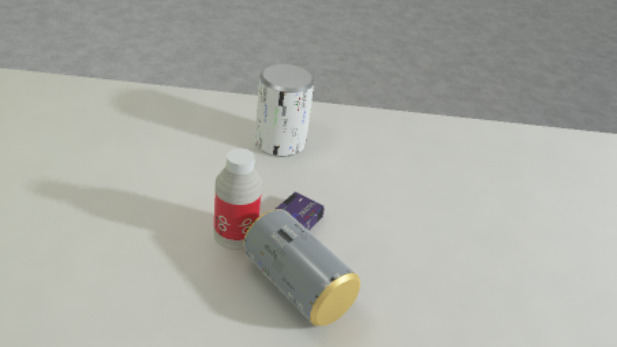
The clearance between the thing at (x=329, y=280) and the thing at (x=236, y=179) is 1.6 cm.
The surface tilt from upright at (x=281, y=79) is 89°.
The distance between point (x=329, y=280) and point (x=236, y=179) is 14.8 cm.
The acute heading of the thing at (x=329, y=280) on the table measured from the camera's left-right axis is 50°.
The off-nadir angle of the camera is 54°.
